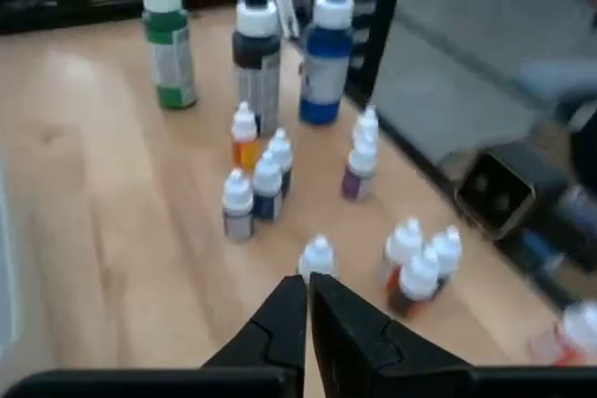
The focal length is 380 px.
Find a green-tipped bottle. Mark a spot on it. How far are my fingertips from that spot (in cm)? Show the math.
Where the fingertips would meet: pixel (303, 283), depth: about 11.0 cm
Green-tipped bottle: pixel (166, 18), depth: about 27.5 cm
Ahead = object depth - fingertip depth = 27.5 - 11.0 = 16.5 cm
Right of the fingertips: about -8.4 cm
Down from the fingertips: about -16.3 cm
Distance = sqrt(ahead^2 + right^2 + down^2) = sqrt(16.5^2 + (-8.4)^2 + (-16.3)^2) = 24.7 cm
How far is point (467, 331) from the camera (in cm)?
21.0
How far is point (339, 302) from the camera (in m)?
0.083
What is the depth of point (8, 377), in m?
0.123
